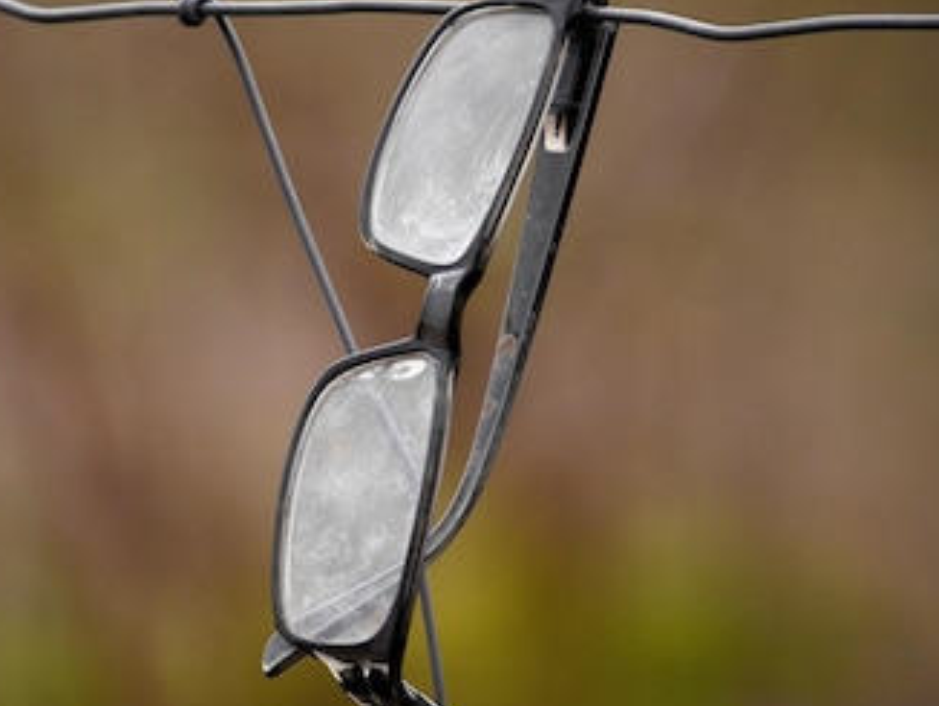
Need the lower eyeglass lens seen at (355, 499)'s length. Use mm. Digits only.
53
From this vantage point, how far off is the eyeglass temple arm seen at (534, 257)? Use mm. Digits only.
565
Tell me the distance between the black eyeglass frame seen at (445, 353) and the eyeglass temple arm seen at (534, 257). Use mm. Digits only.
65
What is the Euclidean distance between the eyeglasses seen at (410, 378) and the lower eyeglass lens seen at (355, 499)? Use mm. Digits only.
24
